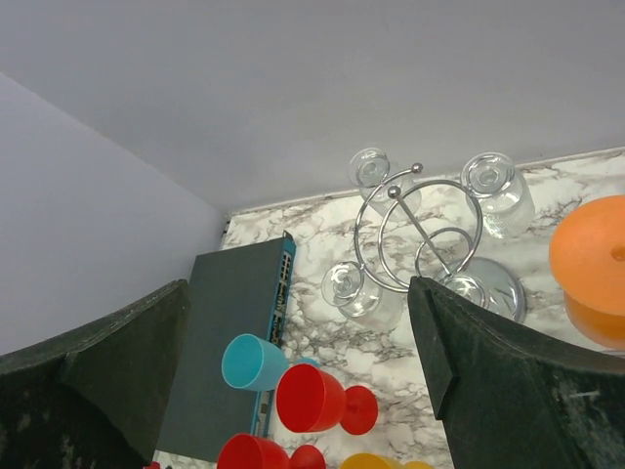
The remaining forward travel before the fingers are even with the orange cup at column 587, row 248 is 6.5 centimetres.
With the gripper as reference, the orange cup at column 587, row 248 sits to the right.
